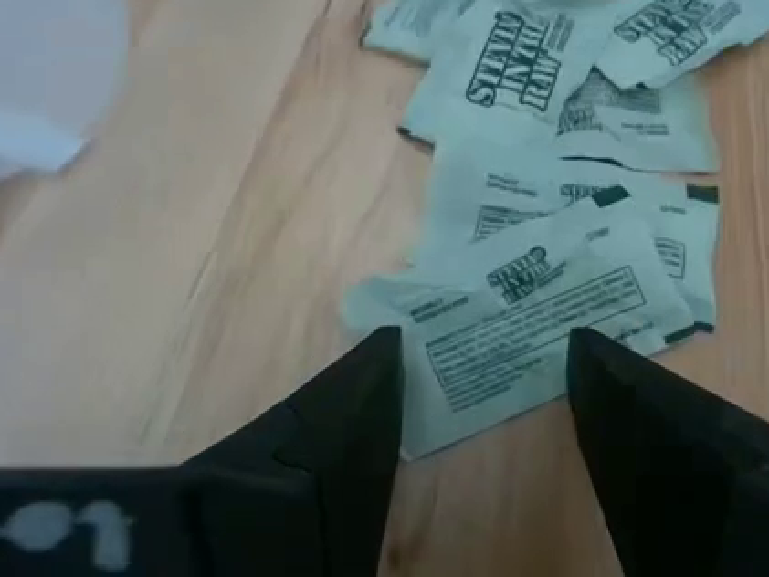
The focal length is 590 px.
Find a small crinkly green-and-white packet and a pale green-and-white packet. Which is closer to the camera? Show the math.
Small crinkly green-and-white packet: at (709, 10), depth ≈ 15.0 cm
Pale green-and-white packet: at (567, 274), depth ≈ 11.3 cm
Depths: 11.3 < 15.0
Closer: pale green-and-white packet
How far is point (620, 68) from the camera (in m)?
0.138
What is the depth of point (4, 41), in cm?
13.9
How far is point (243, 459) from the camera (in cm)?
6.1
